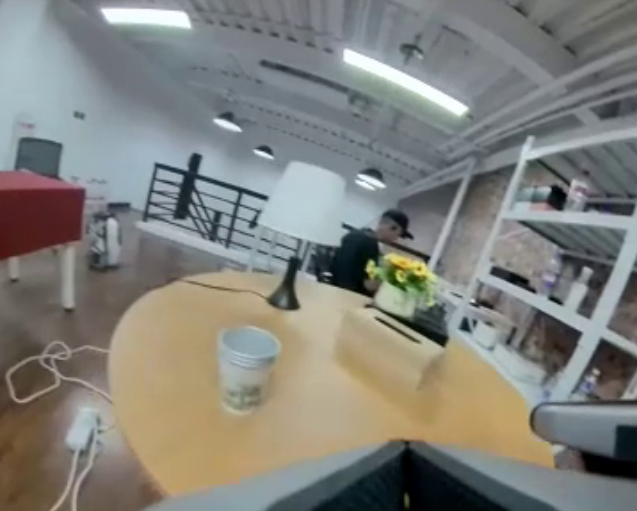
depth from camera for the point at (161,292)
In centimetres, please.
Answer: 58.2 cm
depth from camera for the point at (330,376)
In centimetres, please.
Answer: 44.6 cm
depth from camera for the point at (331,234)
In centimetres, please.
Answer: 66.2 cm
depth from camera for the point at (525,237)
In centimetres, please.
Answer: 184.9 cm
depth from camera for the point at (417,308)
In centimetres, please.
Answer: 79.3 cm
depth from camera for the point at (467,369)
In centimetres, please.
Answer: 61.7 cm
